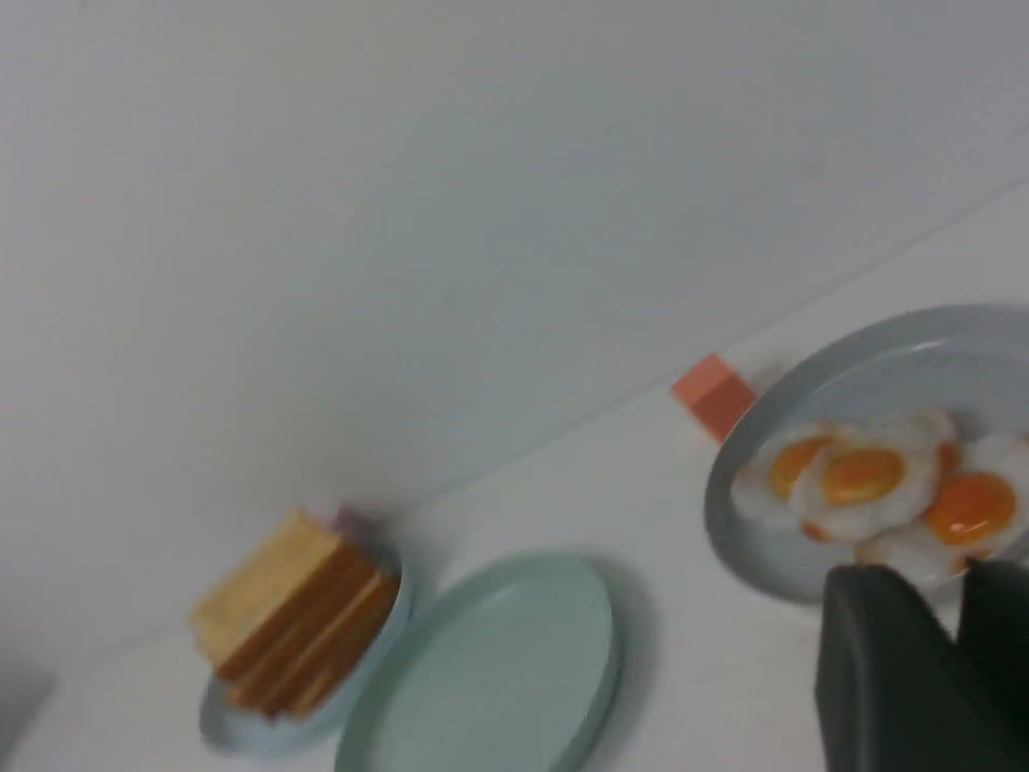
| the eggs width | 8 cm. |
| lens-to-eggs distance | 45 cm. |
